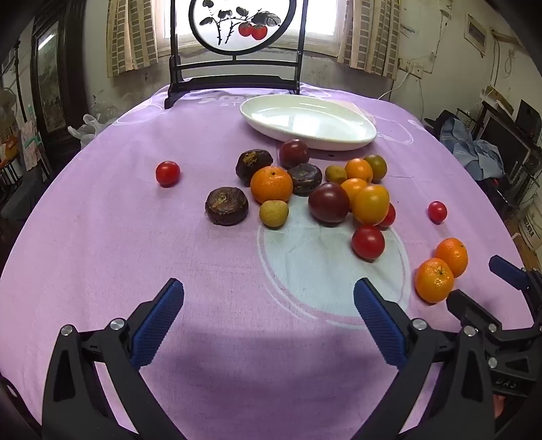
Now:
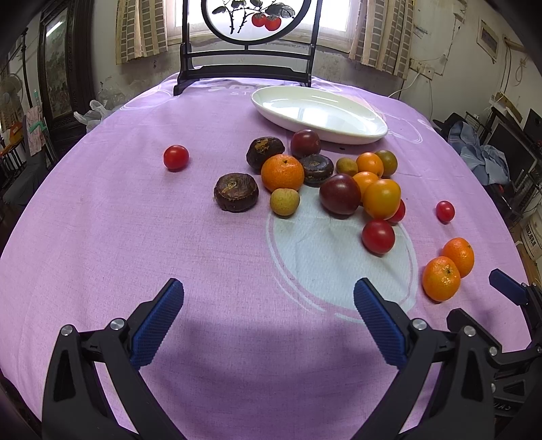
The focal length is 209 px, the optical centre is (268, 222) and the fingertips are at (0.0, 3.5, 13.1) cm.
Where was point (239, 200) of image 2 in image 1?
[229, 214]
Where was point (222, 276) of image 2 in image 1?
[215, 288]
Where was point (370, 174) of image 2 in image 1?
[359, 180]
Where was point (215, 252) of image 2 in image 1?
[208, 265]
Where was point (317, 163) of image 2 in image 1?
[306, 173]
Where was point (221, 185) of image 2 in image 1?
[212, 200]
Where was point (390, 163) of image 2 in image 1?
[379, 168]
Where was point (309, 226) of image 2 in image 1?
[299, 236]
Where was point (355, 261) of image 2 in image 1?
[345, 268]
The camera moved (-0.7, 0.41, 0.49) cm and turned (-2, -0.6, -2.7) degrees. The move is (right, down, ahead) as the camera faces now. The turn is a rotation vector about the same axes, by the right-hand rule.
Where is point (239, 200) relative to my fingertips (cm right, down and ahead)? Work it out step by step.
In image 1: (229, 214)
Lens distortion: small
Without the rotation = (229, 214) rotated by (2, 0.6, 2.7) degrees = (232, 205)
Shift in x = 232 - 239 = -7 px, too small to triangulate
Depth ≈ 18.4 cm
Right of the camera = (x - centre x) × depth / focal length = (239 - 268) × 18.4 / 209 = -2.6 cm
Down from the camera = (y - centre y) × depth / focal length = (200 - 222) × 18.4 / 209 = -1.9 cm
From the fingertips = (right, down, depth) - fingertips = (-2.6, -1.9, 18.4) - (0.0, 3.5, 13.1) = (-2.6, -5.4, 5.3) cm
Between the fingers? no
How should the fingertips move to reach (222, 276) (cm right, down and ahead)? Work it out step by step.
In image 1: (215, 288)
Lens distortion: small
Without the rotation = (215, 288) rotated by (2, 0.6, 2.7) degrees = (215, 277)
Shift in x = 215 - 222 = -7 px, too small to triangulate
Depth ≈ 15.2 cm
Right of the camera ≈ -3.5 cm
Down from the camera ≈ 4.1 cm
From the fingertips = (right, down, depth) - fingertips = (-3.5, 4.1, 15.2) - (0.0, 3.5, 13.1) = (-3.5, 0.6, 2.1) cm
Between the fingers? no
